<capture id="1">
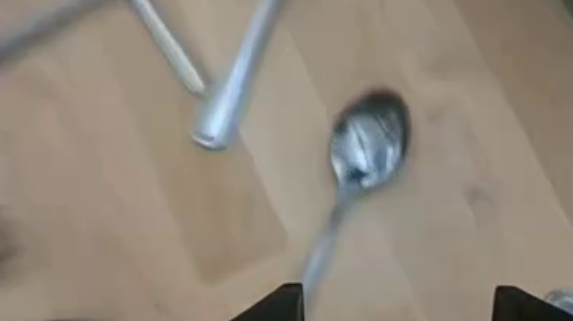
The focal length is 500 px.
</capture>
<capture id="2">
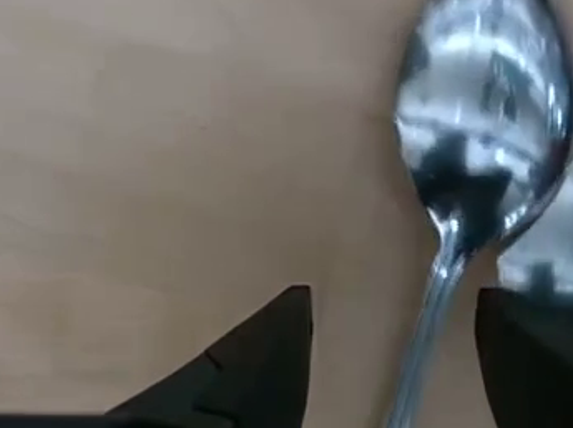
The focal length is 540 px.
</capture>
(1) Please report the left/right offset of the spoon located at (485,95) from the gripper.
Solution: right by 0.6 inches
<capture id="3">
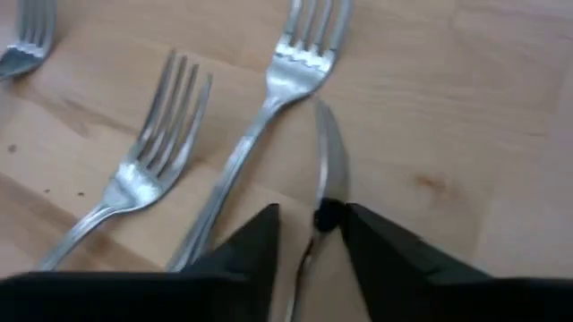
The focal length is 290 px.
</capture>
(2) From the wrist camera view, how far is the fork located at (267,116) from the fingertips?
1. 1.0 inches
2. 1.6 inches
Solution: 2
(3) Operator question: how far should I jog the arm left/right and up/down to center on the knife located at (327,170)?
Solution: right by 0.1 inches, then up by 0.8 inches
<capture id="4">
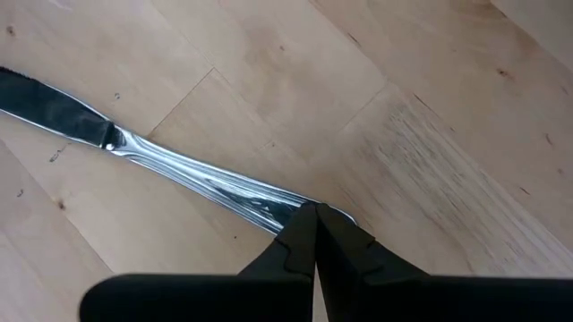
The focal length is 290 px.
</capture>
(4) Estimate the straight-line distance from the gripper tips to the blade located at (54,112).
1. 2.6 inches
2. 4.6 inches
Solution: 2
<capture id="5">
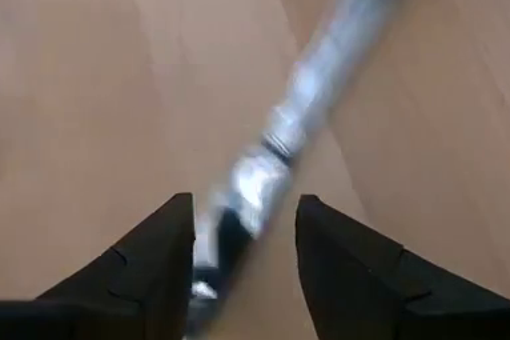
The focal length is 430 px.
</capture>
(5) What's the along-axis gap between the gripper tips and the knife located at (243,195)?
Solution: 0.6 inches
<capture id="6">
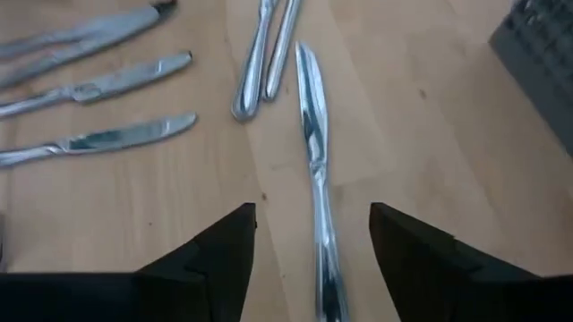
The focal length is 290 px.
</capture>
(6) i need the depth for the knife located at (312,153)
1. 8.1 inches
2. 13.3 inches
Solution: 1
